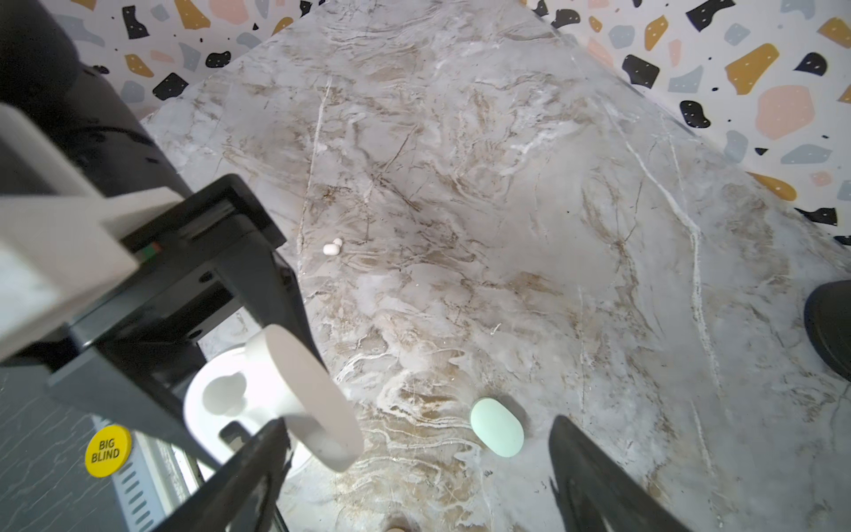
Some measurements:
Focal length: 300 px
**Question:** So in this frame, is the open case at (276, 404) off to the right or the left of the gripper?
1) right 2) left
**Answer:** 2)

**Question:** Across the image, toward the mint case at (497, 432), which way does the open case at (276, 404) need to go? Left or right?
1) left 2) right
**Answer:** 2)

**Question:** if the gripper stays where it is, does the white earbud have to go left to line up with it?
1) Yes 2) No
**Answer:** 2)

